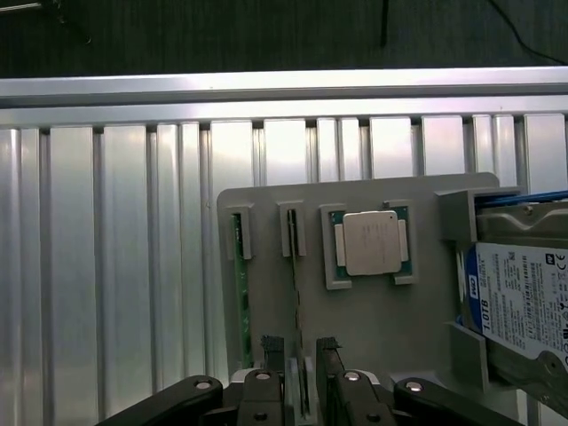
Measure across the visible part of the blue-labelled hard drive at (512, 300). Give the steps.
Actual size ≈ 10.8 cm
Edges: (512, 194), (512, 382)
Size in pixels = 382 − 194 = 188 px
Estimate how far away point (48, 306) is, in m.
0.25
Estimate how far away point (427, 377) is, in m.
0.25
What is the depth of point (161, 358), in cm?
25.4
